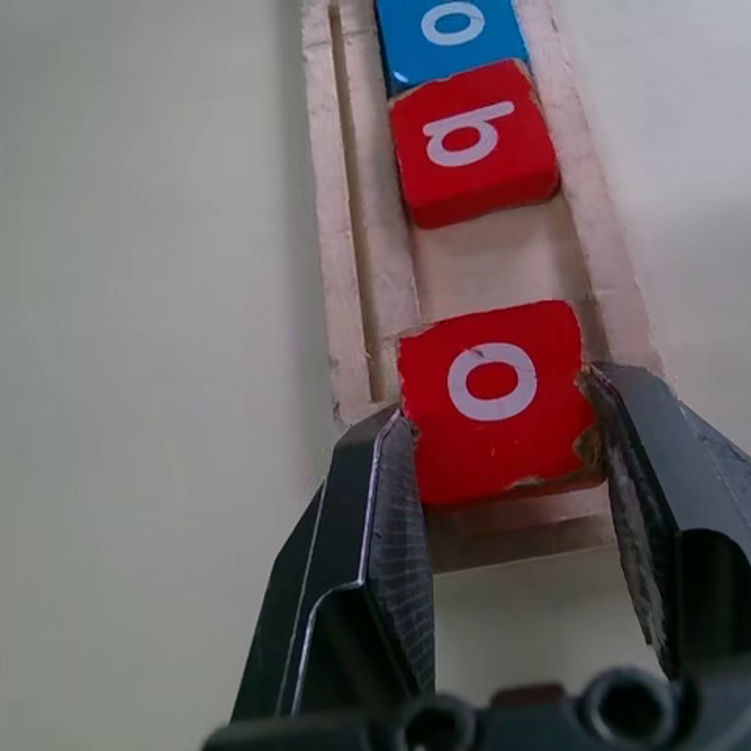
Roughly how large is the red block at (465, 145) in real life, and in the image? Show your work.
Physical size ≈ 3.1 cm
Endpoints: (399, 162), (544, 125)
Size in the image = √((544 - 399)² + (162 - 125)²) = 150 px
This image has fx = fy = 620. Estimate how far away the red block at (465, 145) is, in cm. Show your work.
Depth = focal length · physical size / size in the image = 620 · 3.1 / 150 = 12.8 cm
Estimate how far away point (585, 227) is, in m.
0.13
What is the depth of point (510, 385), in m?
0.10
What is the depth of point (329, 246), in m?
0.13
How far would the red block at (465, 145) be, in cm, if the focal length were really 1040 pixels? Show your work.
Depth = focal length · physical size / size in the image = 1040 · 3.1 / 150 = 21.5 cm
